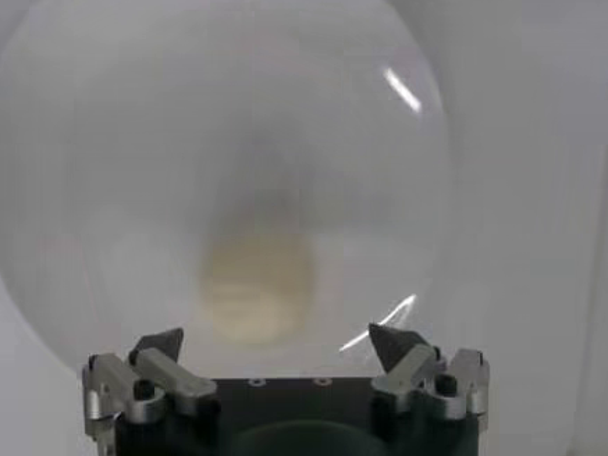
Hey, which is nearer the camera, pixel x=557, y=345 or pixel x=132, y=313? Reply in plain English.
Pixel x=132, y=313 is closer.
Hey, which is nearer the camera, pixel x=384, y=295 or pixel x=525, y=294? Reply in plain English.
Pixel x=384, y=295 is closer.
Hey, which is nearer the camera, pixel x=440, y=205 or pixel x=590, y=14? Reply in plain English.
Pixel x=440, y=205 is closer.
